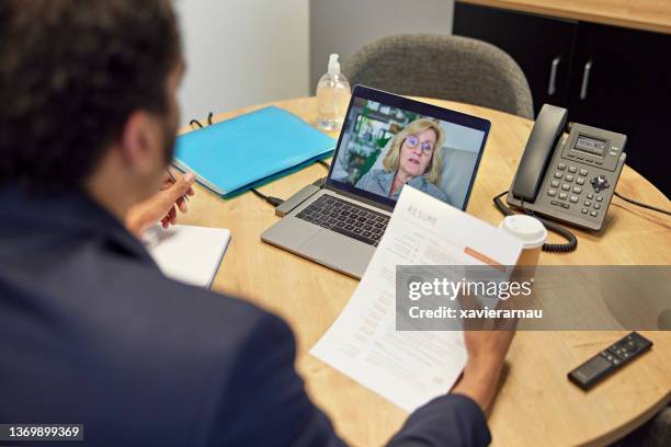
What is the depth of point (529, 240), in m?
0.99
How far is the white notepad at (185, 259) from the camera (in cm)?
119.2
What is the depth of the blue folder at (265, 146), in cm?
151.8
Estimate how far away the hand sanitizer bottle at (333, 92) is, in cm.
167.8
